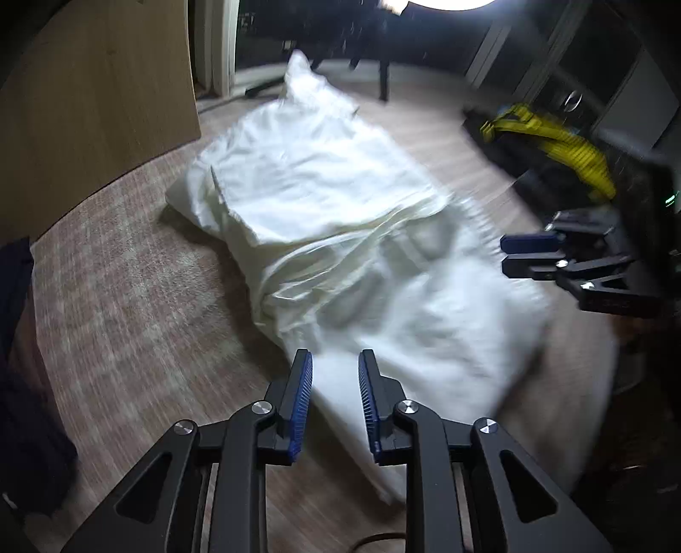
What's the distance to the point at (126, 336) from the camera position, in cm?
14.7 cm

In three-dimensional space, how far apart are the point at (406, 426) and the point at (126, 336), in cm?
19.5 cm

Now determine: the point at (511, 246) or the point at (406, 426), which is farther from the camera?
The point at (511, 246)

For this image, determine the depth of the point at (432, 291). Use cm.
18.5 cm

